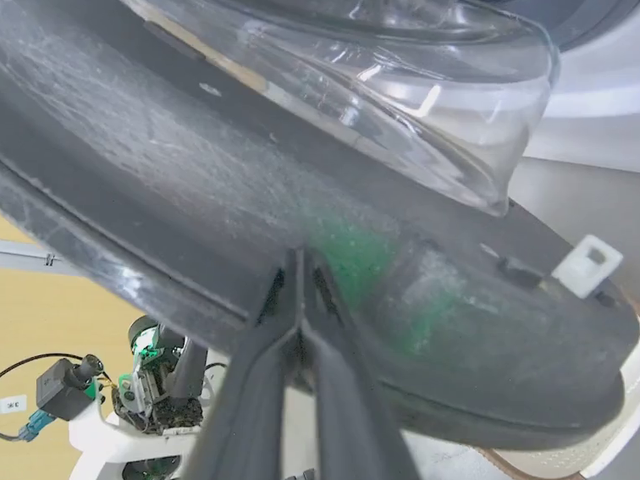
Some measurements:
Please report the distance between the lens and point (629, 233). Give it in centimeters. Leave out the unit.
55.9

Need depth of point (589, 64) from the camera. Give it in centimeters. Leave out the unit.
32.2

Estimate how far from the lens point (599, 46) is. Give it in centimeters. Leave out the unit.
29.5

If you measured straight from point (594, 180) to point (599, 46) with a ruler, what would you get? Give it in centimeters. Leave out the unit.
35.6

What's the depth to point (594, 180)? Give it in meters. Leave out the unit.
0.595

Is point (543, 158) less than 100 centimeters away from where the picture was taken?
yes

